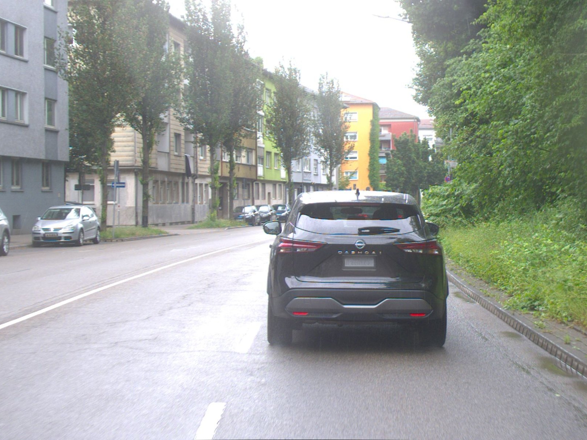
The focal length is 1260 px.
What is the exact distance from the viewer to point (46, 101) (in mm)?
54080

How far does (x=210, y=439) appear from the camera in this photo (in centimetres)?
792

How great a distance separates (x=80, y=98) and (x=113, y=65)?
8.11 m

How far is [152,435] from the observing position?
26.9ft

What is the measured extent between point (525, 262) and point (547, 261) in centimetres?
85

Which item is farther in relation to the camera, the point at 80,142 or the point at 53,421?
the point at 80,142

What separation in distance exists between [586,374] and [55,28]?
154 ft

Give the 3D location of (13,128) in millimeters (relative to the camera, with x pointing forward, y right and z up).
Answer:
(50096, -11187, 3641)

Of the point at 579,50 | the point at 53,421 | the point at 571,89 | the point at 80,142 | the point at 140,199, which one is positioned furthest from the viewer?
the point at 140,199

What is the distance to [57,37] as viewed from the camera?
183ft

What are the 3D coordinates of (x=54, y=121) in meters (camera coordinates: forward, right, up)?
(55.23, -10.50, 4.30)

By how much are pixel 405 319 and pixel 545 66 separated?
37.6 feet

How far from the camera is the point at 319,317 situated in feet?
38.3

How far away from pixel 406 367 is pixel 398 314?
0.49m

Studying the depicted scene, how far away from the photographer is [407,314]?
1165 cm

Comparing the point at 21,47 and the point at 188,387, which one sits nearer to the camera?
the point at 188,387

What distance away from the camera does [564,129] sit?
74.0ft

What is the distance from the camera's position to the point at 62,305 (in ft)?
57.8

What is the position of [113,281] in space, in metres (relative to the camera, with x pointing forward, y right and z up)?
(23.23, -3.32, -1.12)

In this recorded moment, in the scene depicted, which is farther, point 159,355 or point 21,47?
point 21,47

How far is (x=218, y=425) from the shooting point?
8533 millimetres

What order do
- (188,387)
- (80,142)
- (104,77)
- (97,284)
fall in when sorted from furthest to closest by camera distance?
1. (80,142)
2. (104,77)
3. (97,284)
4. (188,387)

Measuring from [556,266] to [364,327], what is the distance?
20.3 feet
